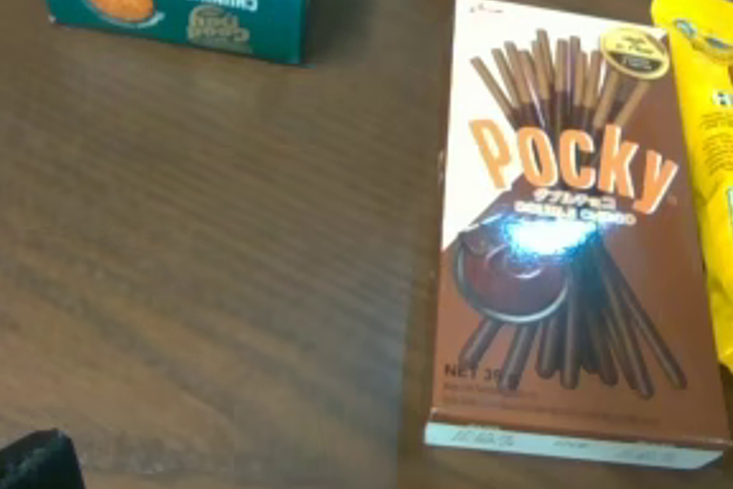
To fit around the brown box near [576, 375], the fingers should spread 2.8 inches.
